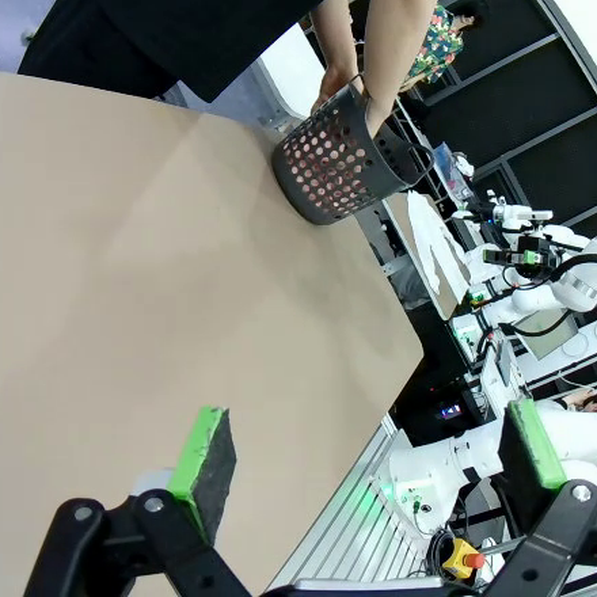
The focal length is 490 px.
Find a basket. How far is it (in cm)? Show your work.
Location: (333, 164)
Opposite edges: (309, 117), (379, 200)
Size in the image = √((379 - 309)² + (200 - 117)²) = 109 px
True size ≈ 19.7 cm
Distance = focal length × true size / size in the image = 490 × 19.7 / 109 = 88.6 cm
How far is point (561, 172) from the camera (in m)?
4.419
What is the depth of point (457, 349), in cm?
205.5
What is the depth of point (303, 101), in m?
1.272
